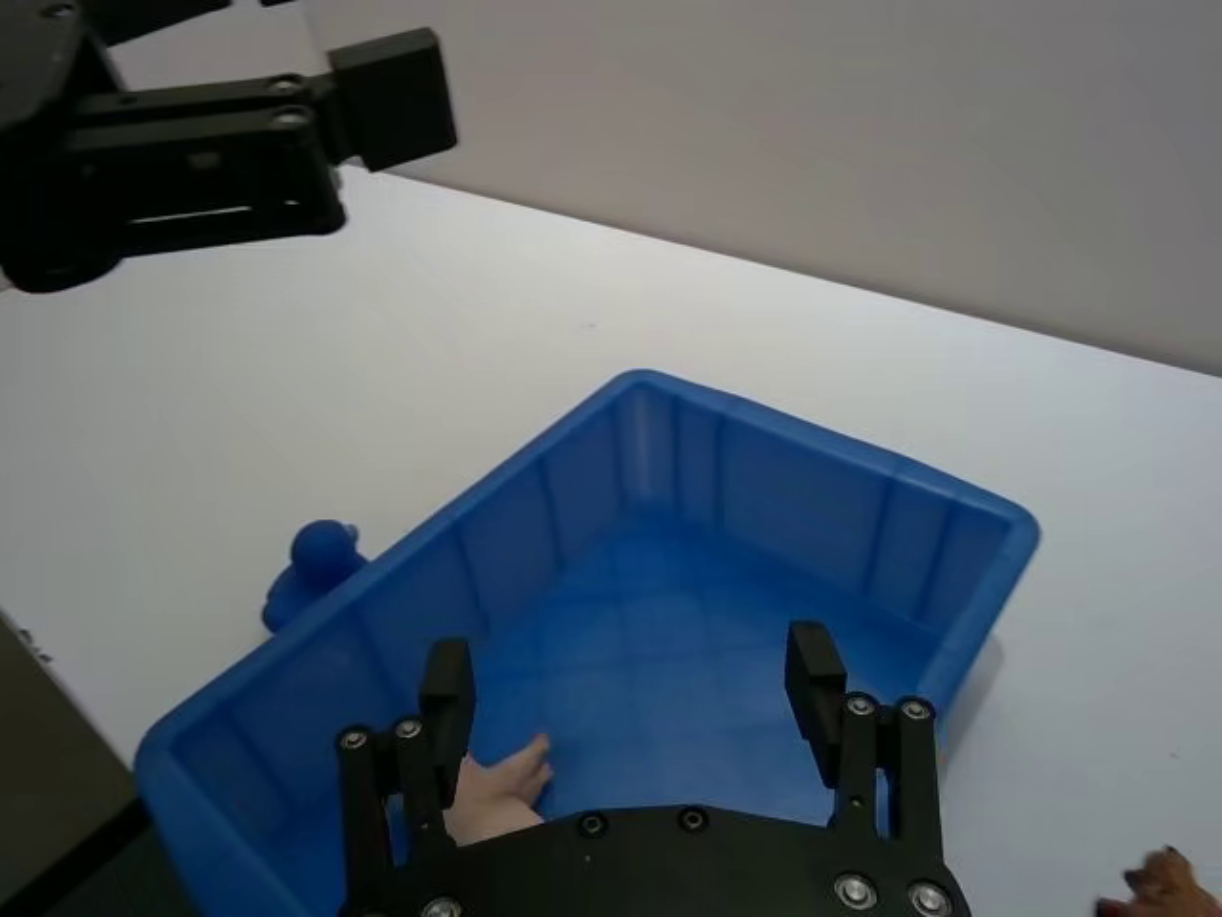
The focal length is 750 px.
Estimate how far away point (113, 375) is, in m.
0.518
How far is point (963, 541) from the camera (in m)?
0.271
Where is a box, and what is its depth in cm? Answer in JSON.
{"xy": [820, 461], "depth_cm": 29.3}
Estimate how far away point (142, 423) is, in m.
0.475
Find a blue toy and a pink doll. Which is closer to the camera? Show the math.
Blue toy: at (319, 556), depth: about 31.6 cm
Pink doll: at (503, 778), depth: about 23.7 cm
Comparison: 23.7 < 31.6
Closer to the camera: pink doll
